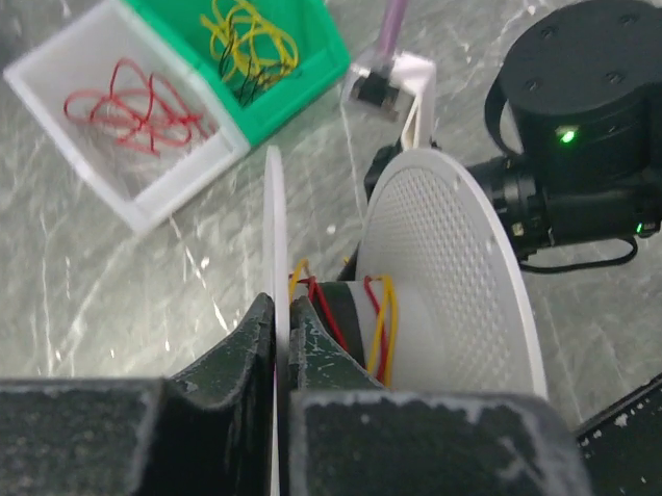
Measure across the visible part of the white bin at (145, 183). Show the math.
Real size: about 18.9 cm
Edges: (65, 28), (193, 195)
Apparent size = sqrt((193 - 65)^2 + (195 - 28)^2) = 210 px
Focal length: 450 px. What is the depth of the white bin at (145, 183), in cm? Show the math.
Depth = focal length * real size / apparent size = 450 * 18.9 / 210 = 40.5 cm
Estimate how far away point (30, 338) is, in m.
0.384
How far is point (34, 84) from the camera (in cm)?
38.9
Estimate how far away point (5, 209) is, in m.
0.430
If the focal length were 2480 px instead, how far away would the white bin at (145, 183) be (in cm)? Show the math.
Depth = focal length * real size / apparent size = 2480 * 18.9 / 210 = 223.2 cm
